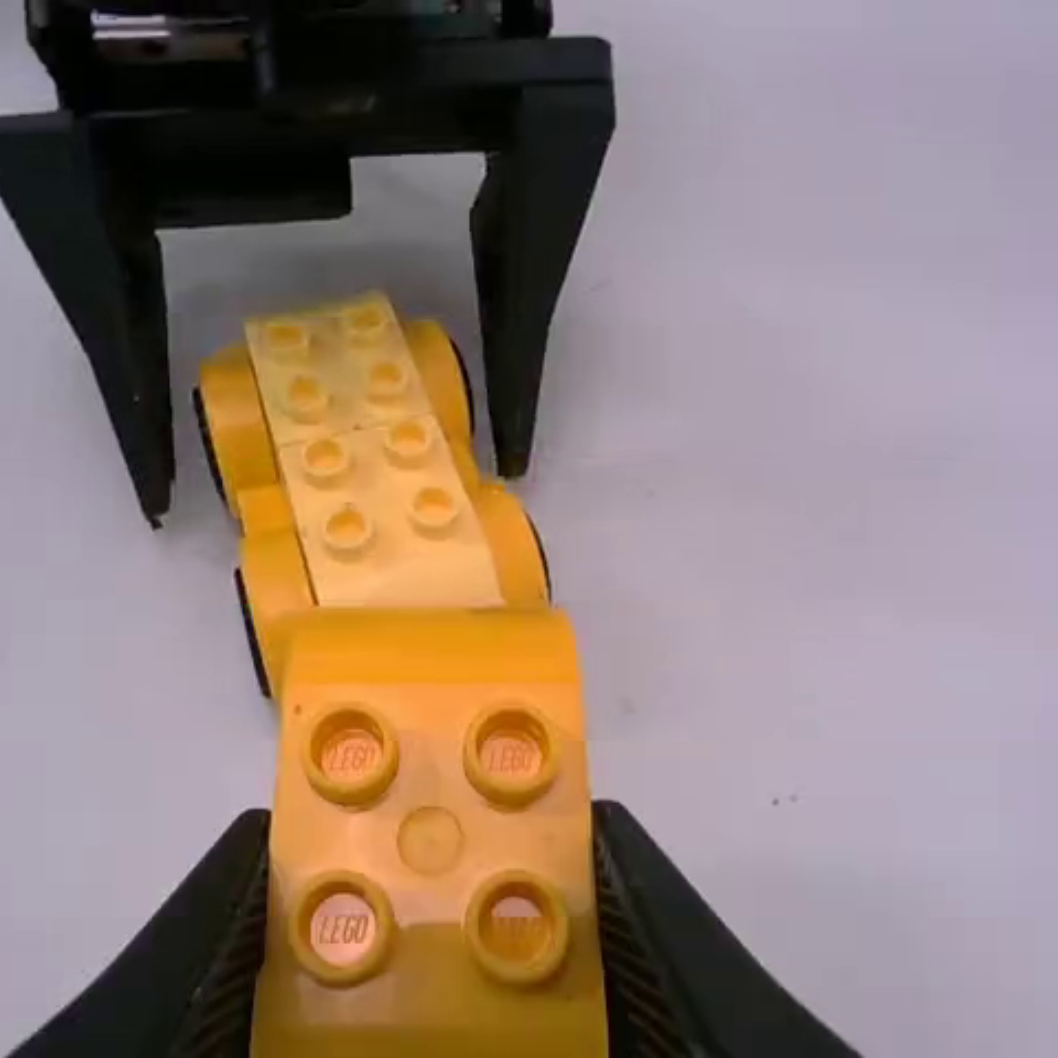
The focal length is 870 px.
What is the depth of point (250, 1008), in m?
0.076
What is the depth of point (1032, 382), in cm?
23.6
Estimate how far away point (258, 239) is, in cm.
25.4
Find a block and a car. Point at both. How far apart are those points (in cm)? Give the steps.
Block: at (430, 843), depth ≈ 8.2 cm
Car: at (358, 472), depth ≈ 16.3 cm
Difference in the image plane ≈ 4.4 cm
Depth difference = 16.3 - 8.2 = 8.1 cm
Total distance = √(difference in the image plane² + depth difference²) = √(4.4² + 8.1²) = 9.2 cm
